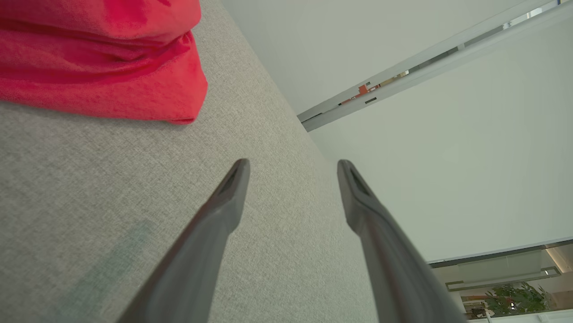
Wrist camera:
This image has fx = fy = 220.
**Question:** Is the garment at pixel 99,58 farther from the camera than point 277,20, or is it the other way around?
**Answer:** point 277,20

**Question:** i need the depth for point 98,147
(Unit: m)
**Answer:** 0.130 m

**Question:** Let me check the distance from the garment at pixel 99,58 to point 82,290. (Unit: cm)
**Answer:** 12.7 cm

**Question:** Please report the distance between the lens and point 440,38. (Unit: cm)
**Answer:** 53.3 cm

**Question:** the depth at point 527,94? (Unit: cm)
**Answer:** 56.5 cm

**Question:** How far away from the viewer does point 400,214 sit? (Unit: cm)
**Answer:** 92.3 cm

